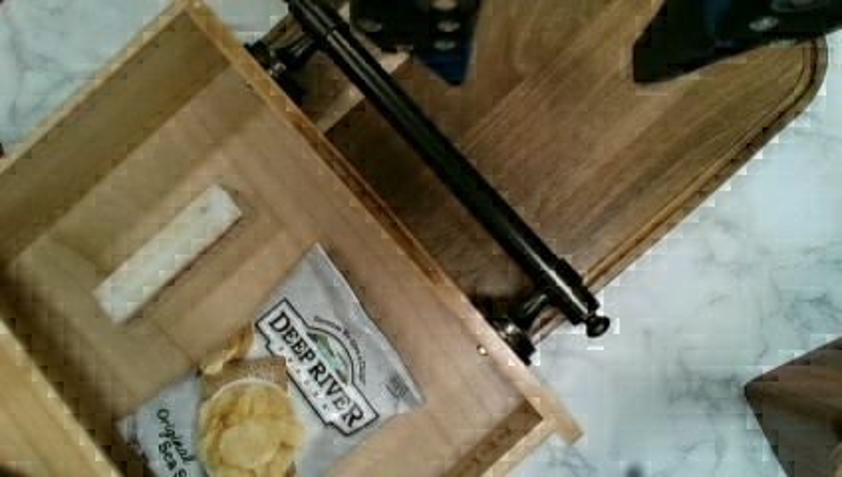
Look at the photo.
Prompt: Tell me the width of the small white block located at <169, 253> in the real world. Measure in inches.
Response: 1.2 in

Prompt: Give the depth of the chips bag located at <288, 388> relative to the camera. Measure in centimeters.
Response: 39.8 cm

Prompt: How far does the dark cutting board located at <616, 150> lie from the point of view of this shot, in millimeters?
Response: 439 mm

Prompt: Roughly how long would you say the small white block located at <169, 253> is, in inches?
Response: 4.5 in

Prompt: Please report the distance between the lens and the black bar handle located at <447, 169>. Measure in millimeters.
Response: 380 mm

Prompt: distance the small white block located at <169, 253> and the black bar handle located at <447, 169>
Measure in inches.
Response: 7.8 in

